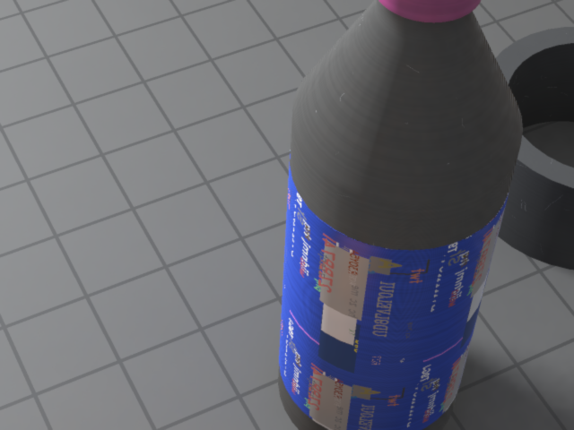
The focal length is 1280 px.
From this vantage point, how far off is point (138, 25)?
614 millimeters
ok so point (339, 41) and point (495, 36), which one is further away from the camera in this shot
point (495, 36)
At what distance from the camera does point (324, 246) appear?
386 millimeters
At what distance from the camera does point (526, 242) appear?
527 millimeters
What's the z-distance of point (355, 237) from the camera?
374 millimeters
